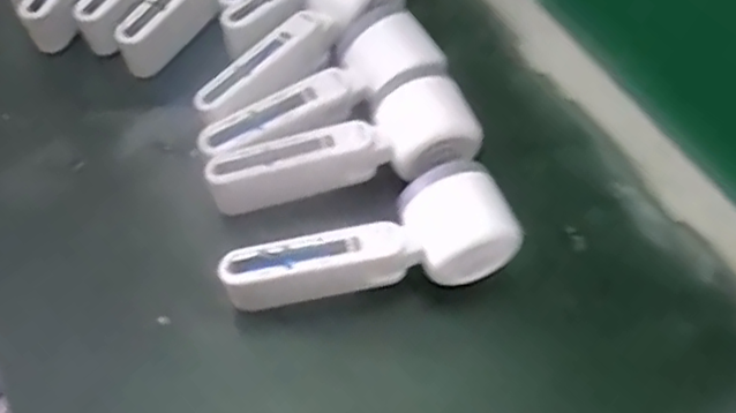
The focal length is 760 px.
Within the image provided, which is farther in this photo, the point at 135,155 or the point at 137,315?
the point at 135,155

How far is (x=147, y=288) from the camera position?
44.1 cm

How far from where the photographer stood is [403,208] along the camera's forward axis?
17.25 inches

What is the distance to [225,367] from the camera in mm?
434

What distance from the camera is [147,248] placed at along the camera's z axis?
44.8cm

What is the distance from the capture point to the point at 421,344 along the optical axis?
0.438 meters

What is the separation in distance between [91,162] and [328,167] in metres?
0.154

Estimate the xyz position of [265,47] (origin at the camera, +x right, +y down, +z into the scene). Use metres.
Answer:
(-0.066, -0.102, 0.492)

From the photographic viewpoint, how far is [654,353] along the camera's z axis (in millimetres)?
433

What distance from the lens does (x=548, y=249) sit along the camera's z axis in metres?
0.469

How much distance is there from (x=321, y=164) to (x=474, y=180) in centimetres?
9.4

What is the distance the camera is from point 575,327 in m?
0.447

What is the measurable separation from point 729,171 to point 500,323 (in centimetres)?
121.7

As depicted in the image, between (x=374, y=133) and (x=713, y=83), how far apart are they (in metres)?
1.178

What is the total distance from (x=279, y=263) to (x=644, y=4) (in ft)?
3.938

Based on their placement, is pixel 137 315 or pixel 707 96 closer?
pixel 137 315

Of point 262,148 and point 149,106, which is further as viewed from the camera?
point 149,106

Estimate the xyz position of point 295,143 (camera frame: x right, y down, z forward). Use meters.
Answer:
(-0.043, -0.038, 0.460)

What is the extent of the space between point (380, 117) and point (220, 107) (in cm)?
9.8

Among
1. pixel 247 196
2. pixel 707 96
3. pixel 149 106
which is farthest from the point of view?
pixel 707 96

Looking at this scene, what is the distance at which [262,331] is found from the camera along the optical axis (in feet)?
1.457

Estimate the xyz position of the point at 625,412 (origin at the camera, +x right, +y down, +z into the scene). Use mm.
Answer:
(141, 112, 417)

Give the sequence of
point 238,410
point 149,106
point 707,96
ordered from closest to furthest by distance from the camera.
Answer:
point 238,410
point 149,106
point 707,96
